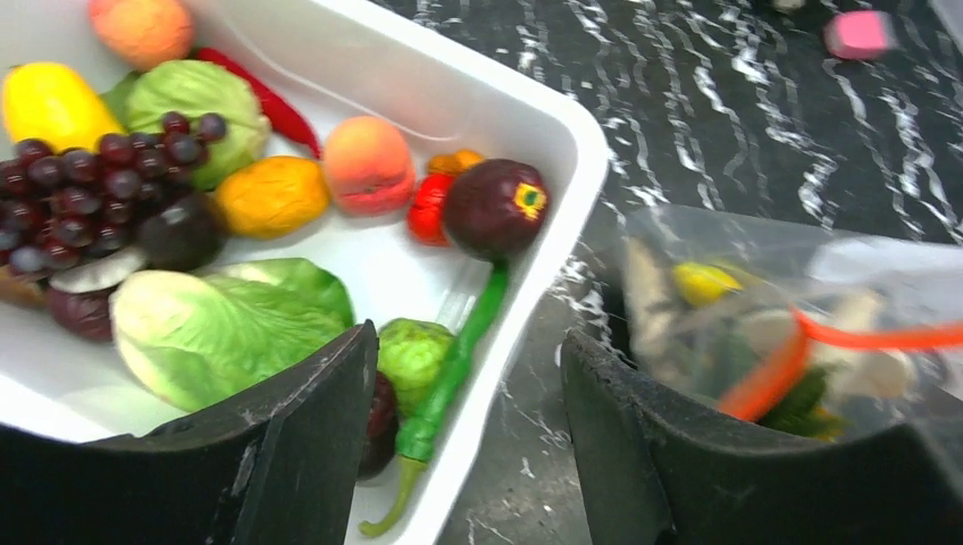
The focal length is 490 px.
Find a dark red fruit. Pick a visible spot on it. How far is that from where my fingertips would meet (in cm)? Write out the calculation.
Where the fingertips would meet: pixel (466, 339), depth ≈ 14.9 cm
Dark red fruit: pixel (496, 201), depth ≈ 32.1 cm
Forward = object depth - fingertip depth = 32.1 - 14.9 = 17.2 cm
Right of the fingertips ≈ 1.8 cm
Down from the fingertips ≈ -6.8 cm
Total distance = √(forward² + right² + down²) = √(17.2² + 1.8² + (-6.8)²) = 18.6 cm
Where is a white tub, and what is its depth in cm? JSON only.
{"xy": [349, 59], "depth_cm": 36.6}
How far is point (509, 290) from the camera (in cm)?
36.5
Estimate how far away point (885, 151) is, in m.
0.485
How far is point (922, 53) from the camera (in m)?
0.512
